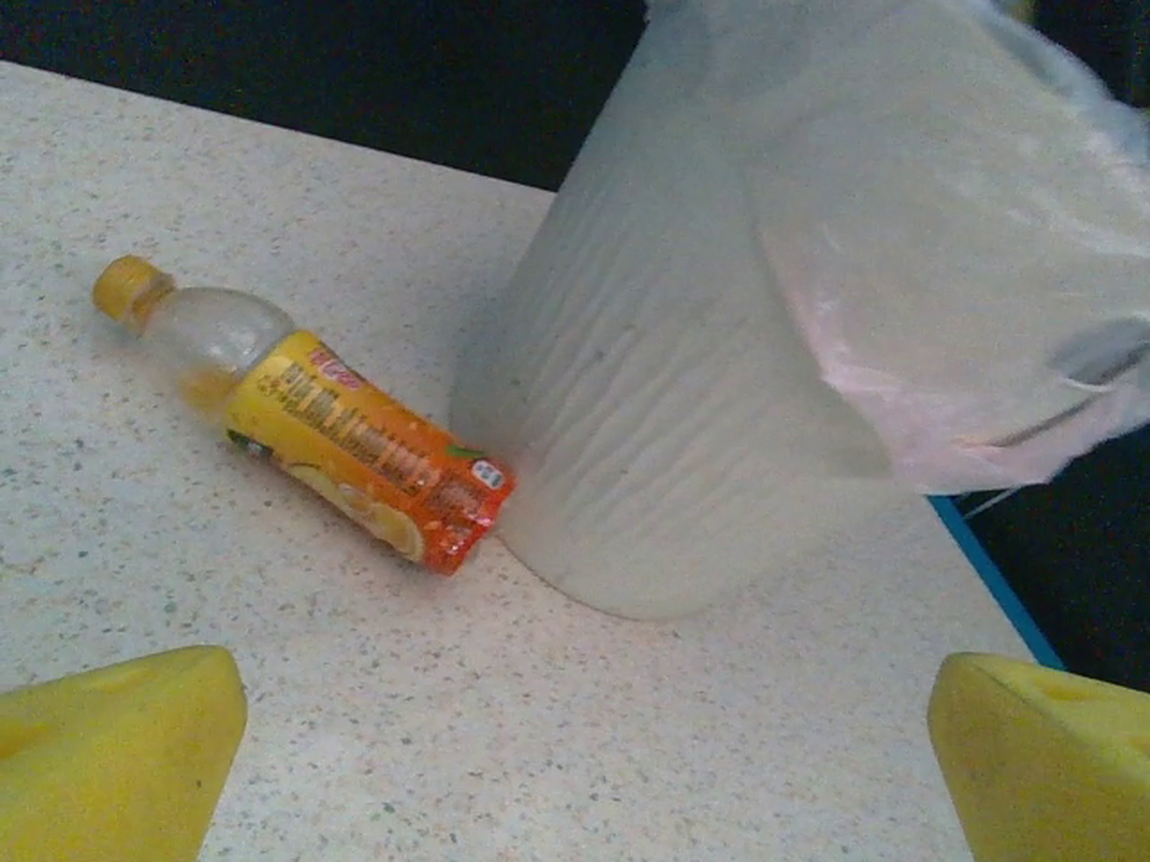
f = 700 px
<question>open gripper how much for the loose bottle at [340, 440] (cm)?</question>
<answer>Approximately 5 centimeters</answer>
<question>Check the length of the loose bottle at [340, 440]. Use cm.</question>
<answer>Approximately 20 centimeters</answer>
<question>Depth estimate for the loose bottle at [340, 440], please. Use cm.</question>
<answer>Approximately 30 centimeters</answer>
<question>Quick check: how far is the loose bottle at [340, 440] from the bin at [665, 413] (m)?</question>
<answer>Approximately 0.14 meters</answer>
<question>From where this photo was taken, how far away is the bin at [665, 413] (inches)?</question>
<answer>Approximately 11 inches</answer>
